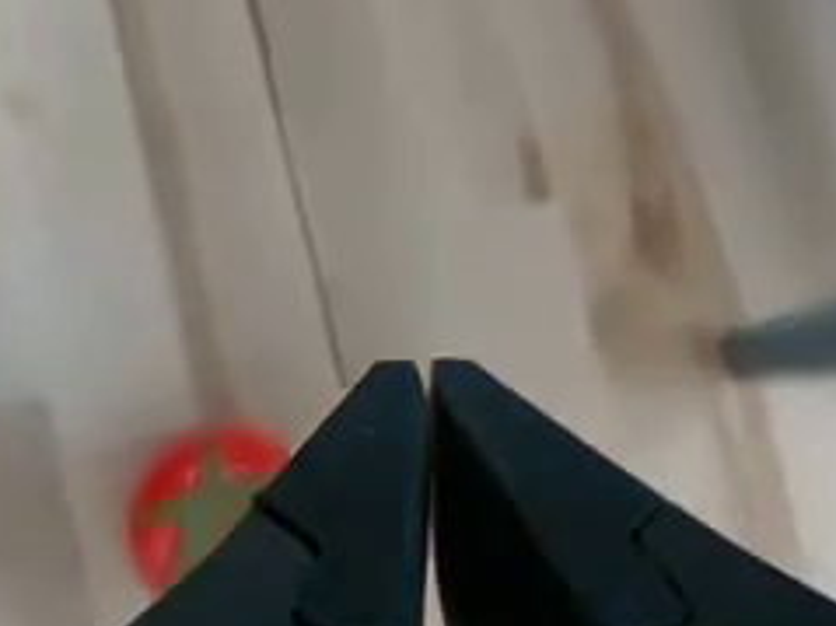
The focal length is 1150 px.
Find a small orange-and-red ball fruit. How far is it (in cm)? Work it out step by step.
Position in the image: (218, 463)
Edge pixels: (133, 564), (247, 427)
Apparent size = √((247 − 133)² + (564 − 427)²) = 178 px
Real size ≈ 4.7 cm
Depth = focal length × real size ÷ apparent size = 1150 × 4.7 ÷ 178 = 30.4 cm
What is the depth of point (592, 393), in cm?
37.8
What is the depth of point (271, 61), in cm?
37.1
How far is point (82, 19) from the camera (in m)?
0.359
